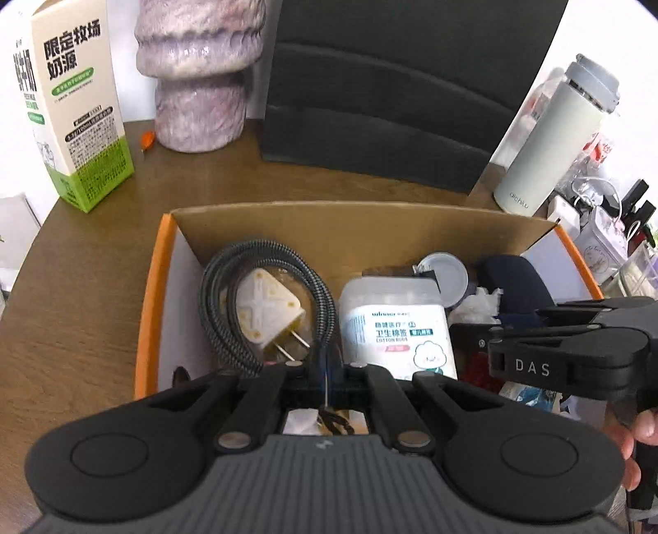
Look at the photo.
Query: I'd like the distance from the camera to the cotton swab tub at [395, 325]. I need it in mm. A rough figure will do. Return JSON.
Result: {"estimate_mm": 165}
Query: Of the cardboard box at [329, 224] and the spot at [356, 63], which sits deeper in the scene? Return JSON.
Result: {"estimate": "spot at [356, 63]"}
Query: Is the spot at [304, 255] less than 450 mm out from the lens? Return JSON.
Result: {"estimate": true}
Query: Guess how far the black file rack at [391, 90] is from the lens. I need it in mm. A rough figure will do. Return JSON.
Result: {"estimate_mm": 247}
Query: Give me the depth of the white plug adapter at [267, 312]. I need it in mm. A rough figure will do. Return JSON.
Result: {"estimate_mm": 168}
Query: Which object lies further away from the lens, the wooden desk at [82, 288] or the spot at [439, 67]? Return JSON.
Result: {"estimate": "spot at [439, 67]"}
